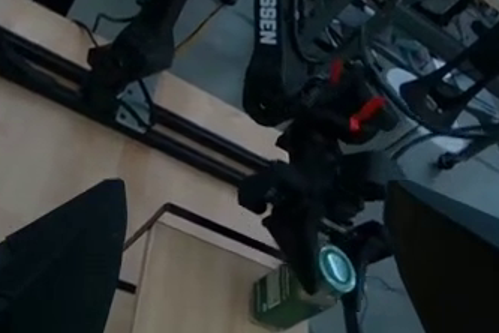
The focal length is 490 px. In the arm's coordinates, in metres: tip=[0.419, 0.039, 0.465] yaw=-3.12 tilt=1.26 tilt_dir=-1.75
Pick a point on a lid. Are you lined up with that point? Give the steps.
Lid: pixel (336, 266)
Going straight down, the gripper lands: below the picture
Offset right in the picture ≈ 0.247 m
Offset up in the picture ≈ 0.169 m
Picture right, in the arm's axes = (cos(yaw), sin(yaw)) = (cos(-3.12), sin(-3.12)) = (-1.000, -0.022)
Picture up, in the arm's axes = (-sin(yaw), cos(yaw)) = (0.022, -1.000)
Move = offset right × picture right + offset up × picture up = 0.247 × (-1.000, -0.022) + 0.169 × (0.022, -1.000) = (-0.243, -0.174) m
Target = tip + move = (0.419, 0.039) + (-0.243, -0.174) = (0.176, -0.135) m
Length of the move = √((-0.243)² + (-0.174)²) = 0.299 m
Lined up (within 0.02 m)? 0.299 ≥ 0.02, so no
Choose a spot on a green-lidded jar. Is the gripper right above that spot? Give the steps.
Green-lidded jar: pixel (286, 306)
Going straight down, the gripper lands: below the picture
Offset right in the picture ≈ 0.232 m
Offset up in the picture ≈ 0.152 m
Picture right, in the arm's axes = (cos(yaw), sin(yaw)) = (cos(-3.12), sin(-3.12)) = (-1.000, -0.022)
Picture up, in the arm's axes = (-sin(yaw), cos(yaw)) = (0.022, -1.000)
Move = offset right × picture right + offset up × picture up = 0.232 × (-1.000, -0.022) + 0.152 × (0.022, -1.000) = (-0.229, -0.157) m
Target = tip + move = (0.419, 0.039) + (-0.229, -0.157) = (0.190, -0.118) m
Length of the move = √((-0.229)² + (-0.157)²) = 0.278 m
Lined up (within 0.02 m)? 0.278 ≥ 0.02, so no
